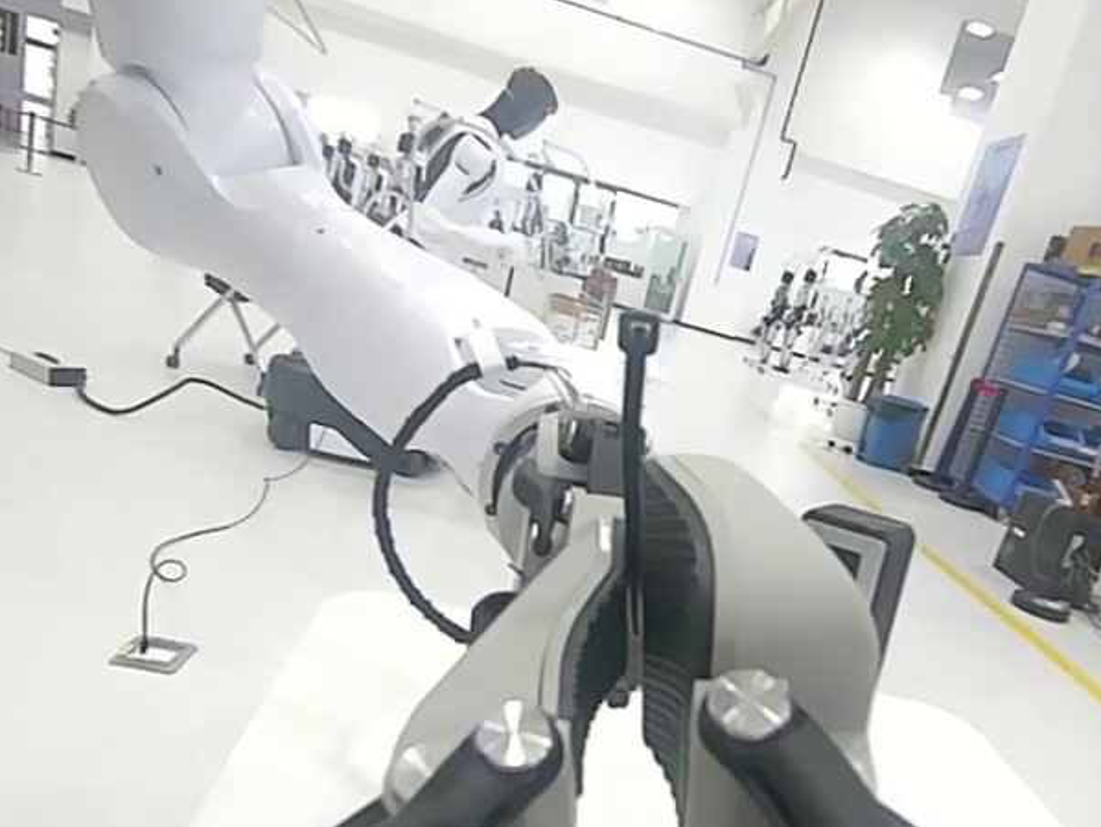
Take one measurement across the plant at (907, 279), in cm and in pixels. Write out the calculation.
Actual size ≈ 120.4 cm
Edges: (887, 382), (922, 203)
Size in the image = √((922 - 887)² + (382 - 203)²) = 182 px
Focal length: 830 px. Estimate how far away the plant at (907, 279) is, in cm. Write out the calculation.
Depth = focal length × actual size / size in the image = 830 × 120.4 / 182 = 549.1 cm
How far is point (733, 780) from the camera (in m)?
0.084
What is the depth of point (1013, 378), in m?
4.682
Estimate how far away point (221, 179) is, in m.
0.447
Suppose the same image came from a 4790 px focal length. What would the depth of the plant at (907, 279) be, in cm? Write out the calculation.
Depth = focal length × actual size / size in the image = 4790 × 120.4 / 182 = 3168.8 cm
